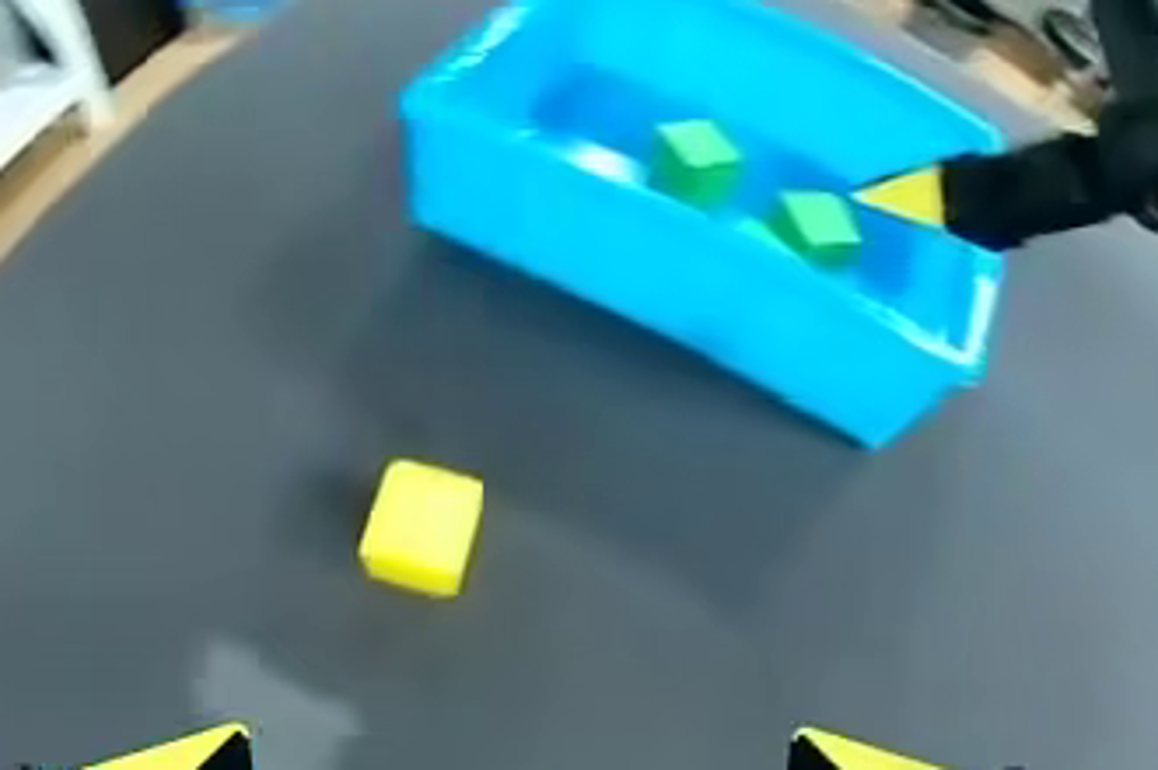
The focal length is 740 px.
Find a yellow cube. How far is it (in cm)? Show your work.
Pixel: (418, 523)
Endpoints: (368, 515), (473, 541)
Span in the image = √((473 − 368)² + (541 − 515)²) = 108 px
Real span ≈ 3.3 cm
Distance from the camera = focal length × real span ÷ span in the image = 740 × 3.3 ÷ 108 = 22.6 cm
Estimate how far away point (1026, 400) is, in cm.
30.1
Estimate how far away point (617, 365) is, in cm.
28.7
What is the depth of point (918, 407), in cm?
24.2
